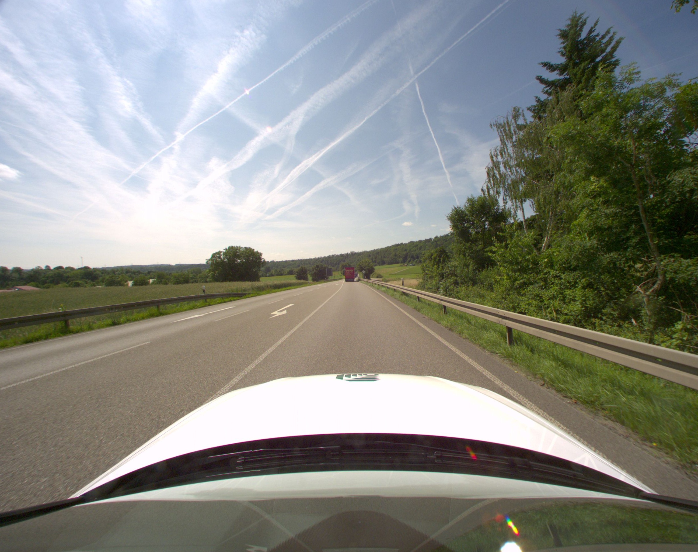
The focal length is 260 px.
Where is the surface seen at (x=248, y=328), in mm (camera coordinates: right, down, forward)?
(-3223, 1648, 7995)

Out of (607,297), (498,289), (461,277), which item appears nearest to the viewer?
(607,297)

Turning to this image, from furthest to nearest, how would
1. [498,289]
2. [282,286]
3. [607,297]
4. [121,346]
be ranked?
[282,286]
[498,289]
[607,297]
[121,346]

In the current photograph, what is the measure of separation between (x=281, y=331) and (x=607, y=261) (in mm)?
9295

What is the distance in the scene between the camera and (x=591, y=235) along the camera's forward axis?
8117mm

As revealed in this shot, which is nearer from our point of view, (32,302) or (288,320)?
(288,320)

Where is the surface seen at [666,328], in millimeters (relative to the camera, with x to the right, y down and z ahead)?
(7317, 1249, 6122)

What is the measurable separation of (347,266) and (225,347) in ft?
205

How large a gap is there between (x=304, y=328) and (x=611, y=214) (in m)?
9.18

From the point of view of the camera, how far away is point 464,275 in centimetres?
1786

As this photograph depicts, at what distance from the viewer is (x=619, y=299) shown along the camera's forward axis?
871 cm

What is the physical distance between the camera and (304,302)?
15.2m

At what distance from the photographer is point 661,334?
225 inches

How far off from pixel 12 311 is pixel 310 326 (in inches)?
943

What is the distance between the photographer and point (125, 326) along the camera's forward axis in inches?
382

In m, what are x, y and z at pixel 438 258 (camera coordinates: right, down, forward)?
(7.17, -1.35, 22.28)

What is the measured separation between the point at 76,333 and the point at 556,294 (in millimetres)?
16546

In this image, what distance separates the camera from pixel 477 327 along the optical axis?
21.6 feet

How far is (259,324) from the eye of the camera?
8491 millimetres

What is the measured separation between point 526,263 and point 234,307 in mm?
14613

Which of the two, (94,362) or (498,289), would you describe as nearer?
(94,362)

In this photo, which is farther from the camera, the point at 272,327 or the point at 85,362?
the point at 272,327

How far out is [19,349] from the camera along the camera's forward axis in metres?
6.82
